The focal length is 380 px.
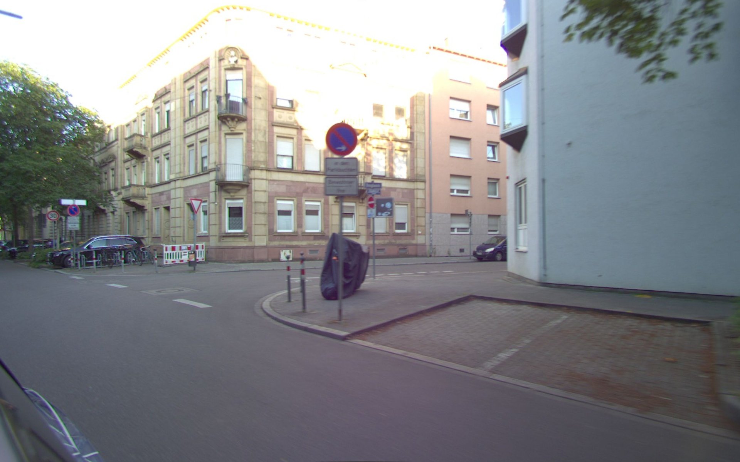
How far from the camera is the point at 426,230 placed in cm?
2633

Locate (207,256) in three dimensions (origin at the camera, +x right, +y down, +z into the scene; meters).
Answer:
(-8.83, 1.48, 21.64)

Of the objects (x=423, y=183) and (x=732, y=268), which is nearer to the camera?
(x=732, y=268)

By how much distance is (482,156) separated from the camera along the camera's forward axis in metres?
28.7

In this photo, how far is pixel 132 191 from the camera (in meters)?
27.4

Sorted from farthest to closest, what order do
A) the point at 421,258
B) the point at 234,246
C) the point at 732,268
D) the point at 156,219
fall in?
the point at 156,219
the point at 421,258
the point at 234,246
the point at 732,268

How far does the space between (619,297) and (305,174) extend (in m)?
17.5

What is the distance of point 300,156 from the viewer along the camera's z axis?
74.0 feet

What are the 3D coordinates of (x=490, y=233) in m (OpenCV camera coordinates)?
(9.62, 0.31, 29.19)

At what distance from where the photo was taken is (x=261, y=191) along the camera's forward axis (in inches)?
841

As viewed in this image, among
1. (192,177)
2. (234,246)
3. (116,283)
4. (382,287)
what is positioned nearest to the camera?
(382,287)

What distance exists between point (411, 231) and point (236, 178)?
1155 cm

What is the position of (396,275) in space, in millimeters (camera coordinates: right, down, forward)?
(1332, 1844, 15867)

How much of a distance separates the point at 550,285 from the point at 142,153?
93.2 ft

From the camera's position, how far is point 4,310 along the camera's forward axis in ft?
26.4

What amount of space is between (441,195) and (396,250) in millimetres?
5158

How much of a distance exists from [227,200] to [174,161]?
667cm

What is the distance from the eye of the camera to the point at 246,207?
21.2 m

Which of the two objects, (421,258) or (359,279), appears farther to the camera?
(421,258)

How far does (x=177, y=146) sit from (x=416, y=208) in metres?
16.1

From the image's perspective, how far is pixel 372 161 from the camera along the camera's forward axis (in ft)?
81.5

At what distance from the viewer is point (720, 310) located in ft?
22.5

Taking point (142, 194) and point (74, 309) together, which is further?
point (142, 194)
